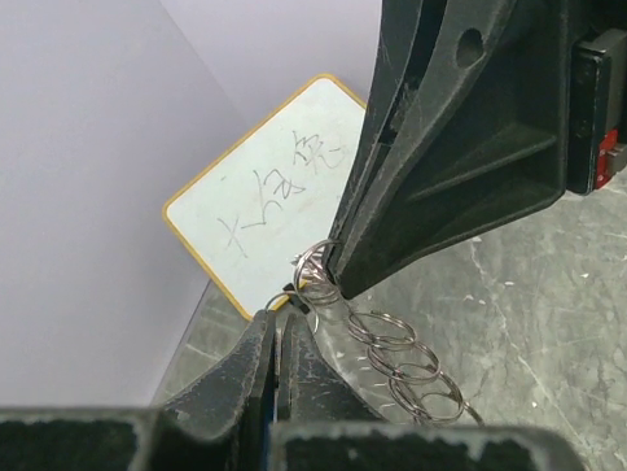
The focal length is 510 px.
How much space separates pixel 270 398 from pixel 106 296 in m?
0.608

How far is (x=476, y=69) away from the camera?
13.1 centimetres

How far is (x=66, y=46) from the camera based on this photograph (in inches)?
24.62

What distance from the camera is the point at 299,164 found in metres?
0.669

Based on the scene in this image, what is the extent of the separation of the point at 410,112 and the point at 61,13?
62.7 centimetres

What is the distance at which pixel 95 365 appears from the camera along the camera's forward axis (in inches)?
24.13

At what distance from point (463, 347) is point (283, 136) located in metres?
0.365

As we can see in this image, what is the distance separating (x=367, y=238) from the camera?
15.7cm

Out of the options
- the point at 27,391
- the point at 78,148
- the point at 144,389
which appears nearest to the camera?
the point at 27,391

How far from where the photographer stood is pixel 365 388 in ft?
1.635

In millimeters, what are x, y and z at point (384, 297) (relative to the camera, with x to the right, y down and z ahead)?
(79, 70, 569)

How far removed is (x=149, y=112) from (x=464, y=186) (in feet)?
2.098

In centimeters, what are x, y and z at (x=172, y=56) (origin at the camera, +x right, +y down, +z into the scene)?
(-20.9, -26.5, 76.5)

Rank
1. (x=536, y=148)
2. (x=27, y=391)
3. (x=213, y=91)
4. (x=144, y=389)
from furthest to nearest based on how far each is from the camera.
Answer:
(x=213, y=91) > (x=144, y=389) > (x=27, y=391) > (x=536, y=148)

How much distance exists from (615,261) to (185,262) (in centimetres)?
54.8

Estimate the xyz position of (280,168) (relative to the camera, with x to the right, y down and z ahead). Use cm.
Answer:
(-4.3, -8.7, 67.1)

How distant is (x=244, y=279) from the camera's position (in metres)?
0.626

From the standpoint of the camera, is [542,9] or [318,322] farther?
[318,322]

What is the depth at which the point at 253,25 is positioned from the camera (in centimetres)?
74.1

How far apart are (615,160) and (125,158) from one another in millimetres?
632

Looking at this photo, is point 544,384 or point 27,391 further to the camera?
point 27,391

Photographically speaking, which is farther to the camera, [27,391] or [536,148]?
[27,391]

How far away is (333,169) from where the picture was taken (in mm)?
659
